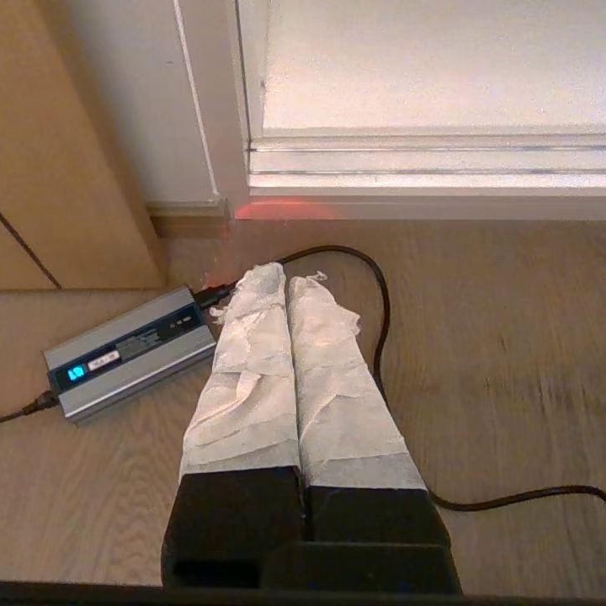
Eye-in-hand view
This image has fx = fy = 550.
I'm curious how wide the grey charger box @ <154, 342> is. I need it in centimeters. 11.0 cm
